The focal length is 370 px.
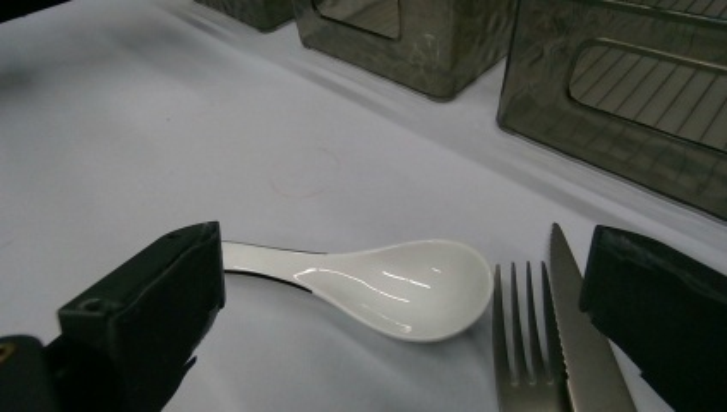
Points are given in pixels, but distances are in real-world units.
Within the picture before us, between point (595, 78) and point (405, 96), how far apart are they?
4.69 inches

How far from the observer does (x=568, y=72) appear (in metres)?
0.166

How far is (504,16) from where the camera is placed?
230mm

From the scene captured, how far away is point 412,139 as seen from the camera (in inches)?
8.42

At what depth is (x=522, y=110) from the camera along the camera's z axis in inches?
7.64

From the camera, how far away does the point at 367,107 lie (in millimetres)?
239

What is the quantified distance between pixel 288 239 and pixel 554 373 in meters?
0.121

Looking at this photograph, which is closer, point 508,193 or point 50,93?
point 508,193

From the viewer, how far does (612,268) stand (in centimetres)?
7.4

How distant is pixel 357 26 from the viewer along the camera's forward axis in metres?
0.244

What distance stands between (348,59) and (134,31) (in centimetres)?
24.3

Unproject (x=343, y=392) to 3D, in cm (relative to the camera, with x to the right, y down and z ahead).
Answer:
(-0.7, 6.6, 13.3)

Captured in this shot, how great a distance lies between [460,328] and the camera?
124 millimetres

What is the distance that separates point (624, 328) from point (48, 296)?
22.6cm

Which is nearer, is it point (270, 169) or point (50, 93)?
point (270, 169)

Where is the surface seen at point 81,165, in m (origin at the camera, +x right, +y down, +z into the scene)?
(-0.180, -0.026, 0.236)

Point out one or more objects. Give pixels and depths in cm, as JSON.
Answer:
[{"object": "white spoon", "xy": [390, 287], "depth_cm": 15.1}]

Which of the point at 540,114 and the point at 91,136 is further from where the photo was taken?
the point at 91,136
